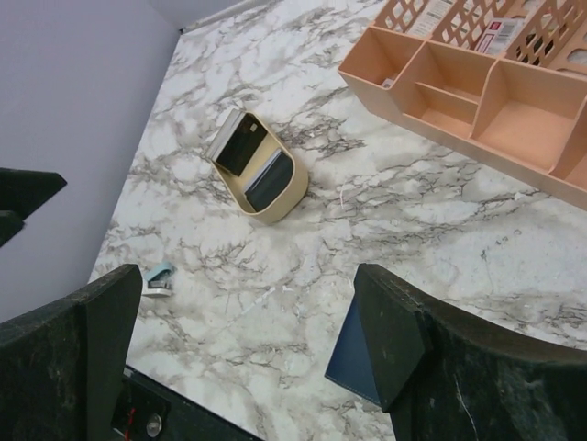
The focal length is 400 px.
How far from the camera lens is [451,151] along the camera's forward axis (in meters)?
0.453

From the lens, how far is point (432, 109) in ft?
1.521

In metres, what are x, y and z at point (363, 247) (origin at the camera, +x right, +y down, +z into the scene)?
(0.081, 0.032, 0.469)

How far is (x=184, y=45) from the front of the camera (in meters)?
0.892

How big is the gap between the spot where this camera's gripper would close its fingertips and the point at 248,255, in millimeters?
419

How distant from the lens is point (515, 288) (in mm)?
372

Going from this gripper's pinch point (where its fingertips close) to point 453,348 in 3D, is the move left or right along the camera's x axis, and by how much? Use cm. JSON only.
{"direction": "right", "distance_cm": 4.8}

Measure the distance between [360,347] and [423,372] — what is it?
0.337 meters

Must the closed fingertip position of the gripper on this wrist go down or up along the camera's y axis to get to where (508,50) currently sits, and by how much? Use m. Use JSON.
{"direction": "up", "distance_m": 0.170}

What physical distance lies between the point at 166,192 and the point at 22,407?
0.690m

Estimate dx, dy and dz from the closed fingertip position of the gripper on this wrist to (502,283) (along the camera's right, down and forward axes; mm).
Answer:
(209, 39, 231)

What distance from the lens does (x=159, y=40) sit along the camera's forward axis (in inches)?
36.58

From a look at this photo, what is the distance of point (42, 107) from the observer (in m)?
0.733

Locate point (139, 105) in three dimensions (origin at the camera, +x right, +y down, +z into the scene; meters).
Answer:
(-0.356, -0.266, 0.897)

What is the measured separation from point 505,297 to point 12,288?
80.0 cm

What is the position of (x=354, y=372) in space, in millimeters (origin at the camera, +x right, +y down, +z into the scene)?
(61, 154, 407)

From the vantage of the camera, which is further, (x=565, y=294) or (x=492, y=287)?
(x=492, y=287)

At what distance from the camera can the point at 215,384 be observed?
51.8 centimetres

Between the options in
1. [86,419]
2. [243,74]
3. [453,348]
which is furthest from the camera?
[243,74]

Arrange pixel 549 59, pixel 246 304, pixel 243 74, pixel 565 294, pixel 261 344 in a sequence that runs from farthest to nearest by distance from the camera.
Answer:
pixel 243 74 → pixel 246 304 → pixel 261 344 → pixel 549 59 → pixel 565 294

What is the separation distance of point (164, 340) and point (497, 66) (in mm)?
549

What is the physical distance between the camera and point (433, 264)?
420 millimetres

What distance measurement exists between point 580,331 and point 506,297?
0.058 m

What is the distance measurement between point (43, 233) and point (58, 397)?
79.6 centimetres

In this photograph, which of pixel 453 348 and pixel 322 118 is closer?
pixel 453 348

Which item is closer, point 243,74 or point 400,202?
point 400,202

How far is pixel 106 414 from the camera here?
0.367 ft
